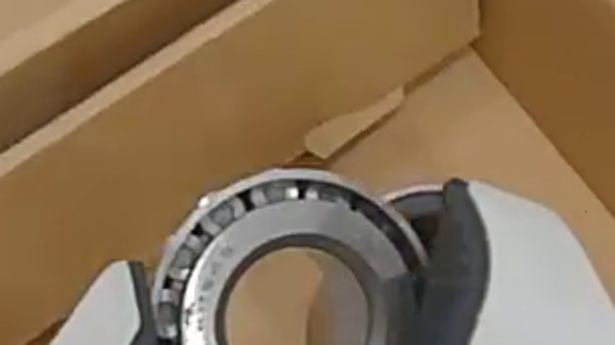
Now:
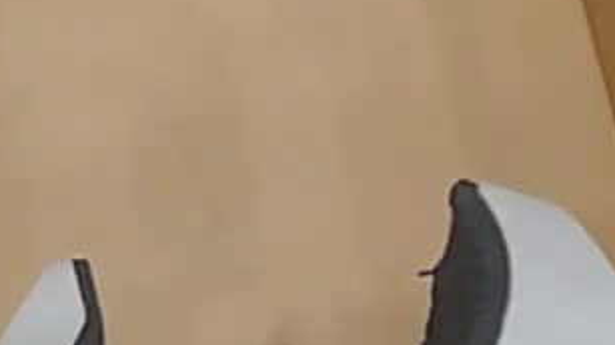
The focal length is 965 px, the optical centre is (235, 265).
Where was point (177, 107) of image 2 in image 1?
out of view
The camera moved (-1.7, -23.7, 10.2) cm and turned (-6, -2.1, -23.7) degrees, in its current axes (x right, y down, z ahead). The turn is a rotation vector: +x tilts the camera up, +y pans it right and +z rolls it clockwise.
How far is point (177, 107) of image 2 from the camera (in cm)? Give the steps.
Same point in image 1: out of view, so can't triangulate
Depth ≈ 23.8 cm
